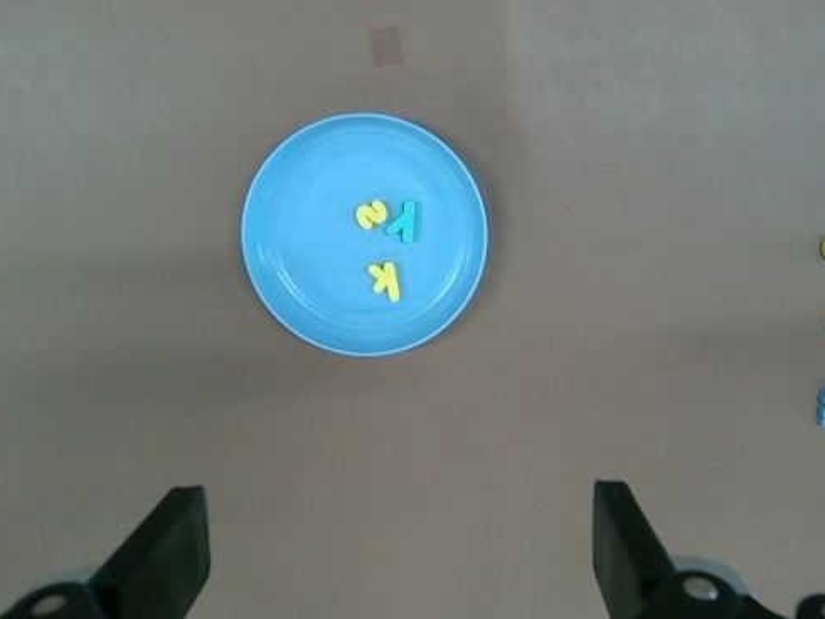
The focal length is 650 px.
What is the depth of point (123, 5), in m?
0.519
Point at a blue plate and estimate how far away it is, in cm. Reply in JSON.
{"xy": [310, 254], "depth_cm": 54.6}
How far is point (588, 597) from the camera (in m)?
0.607
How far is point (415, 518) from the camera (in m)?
0.592
